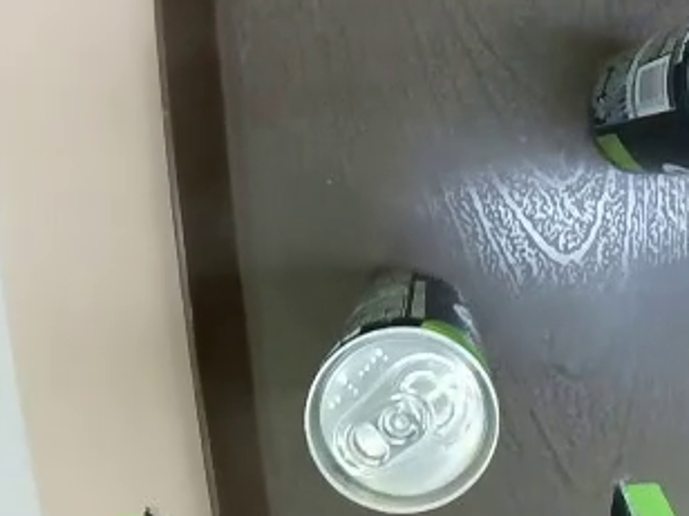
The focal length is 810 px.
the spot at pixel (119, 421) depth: 34.4 cm.
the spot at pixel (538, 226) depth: 32.1 cm.
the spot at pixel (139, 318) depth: 33.8 cm.
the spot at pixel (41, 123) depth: 33.1 cm.
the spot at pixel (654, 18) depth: 30.8 cm.
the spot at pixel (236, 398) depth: 32.8 cm.
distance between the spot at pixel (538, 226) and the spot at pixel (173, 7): 16.9 cm.
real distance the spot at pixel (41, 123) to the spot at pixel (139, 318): 9.5 cm.
